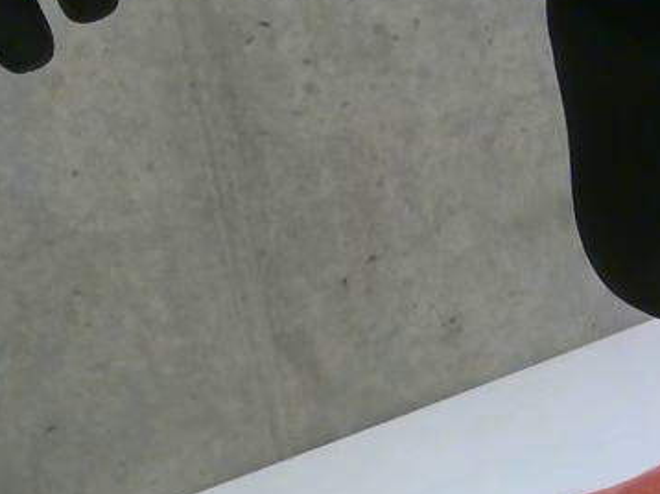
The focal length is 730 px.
Tell which is farther away: the point at column 98, row 214 or the point at column 550, row 225.
A: the point at column 550, row 225
B: the point at column 98, row 214
-> A
Is the camera more than 0.61 metres away from the point at column 548, row 314?
A: No
B: Yes
-> B
I'd like to know the distance between the point at column 509, row 297 and the point at column 4, row 489.
A: 0.258 metres
B: 0.550 metres
C: 0.377 metres
D: 0.177 metres
-> B
What depth does the camera see the point at column 509, row 297 at?
A: 0.834 metres
B: 0.413 metres
C: 3.389 metres
D: 1.681 metres
-> A
